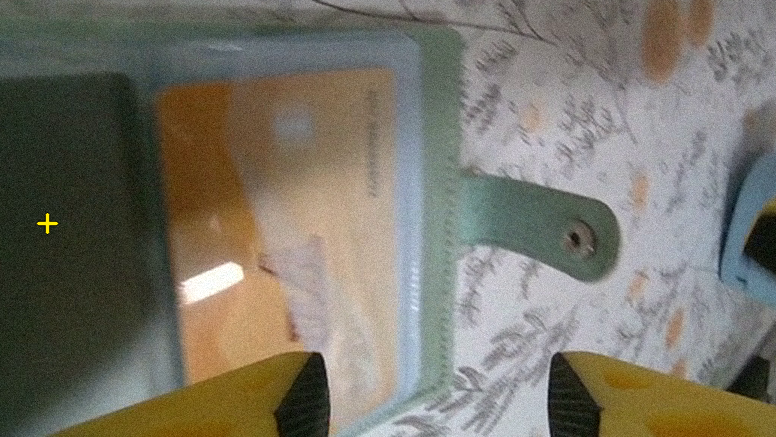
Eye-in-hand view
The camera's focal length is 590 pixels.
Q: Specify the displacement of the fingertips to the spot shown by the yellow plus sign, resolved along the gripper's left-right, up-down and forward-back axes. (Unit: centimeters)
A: left 6.0, then up 2.4, then forward 0.7
